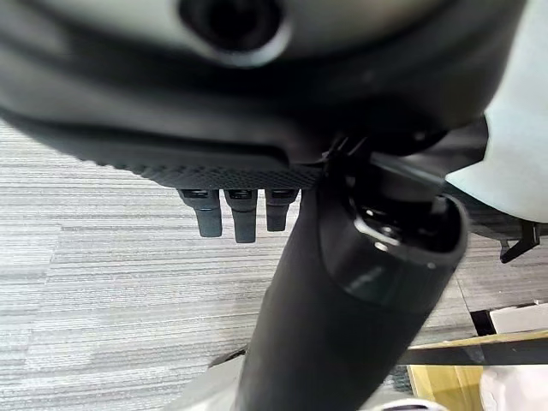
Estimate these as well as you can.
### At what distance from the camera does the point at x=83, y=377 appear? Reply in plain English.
The depth of the point at x=83, y=377 is 50.6 centimeters.

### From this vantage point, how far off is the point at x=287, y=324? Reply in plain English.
Looking through the camera, the point at x=287, y=324 is about 7.6 centimeters away.

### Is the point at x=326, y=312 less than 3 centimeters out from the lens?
no

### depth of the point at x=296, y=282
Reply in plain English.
The point at x=296, y=282 lies at roughly 7.0 centimeters from the camera.

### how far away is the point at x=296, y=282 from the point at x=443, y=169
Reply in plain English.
The point at x=443, y=169 and the point at x=296, y=282 are 4.6 centimeters apart.

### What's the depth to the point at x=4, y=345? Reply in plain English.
The estimated depth of the point at x=4, y=345 from the camera is 50.3 centimeters.

